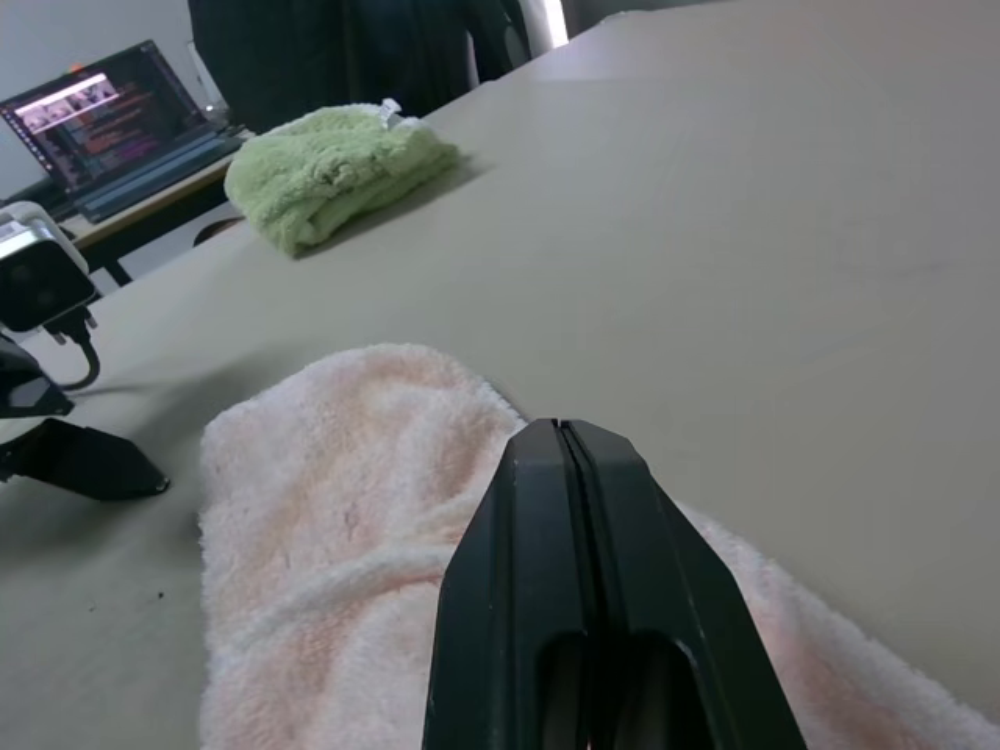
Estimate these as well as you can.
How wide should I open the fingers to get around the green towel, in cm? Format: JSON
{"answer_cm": 13.8}
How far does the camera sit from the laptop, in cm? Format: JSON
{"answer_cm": 118.6}
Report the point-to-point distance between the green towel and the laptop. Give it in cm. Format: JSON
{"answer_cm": 105.9}
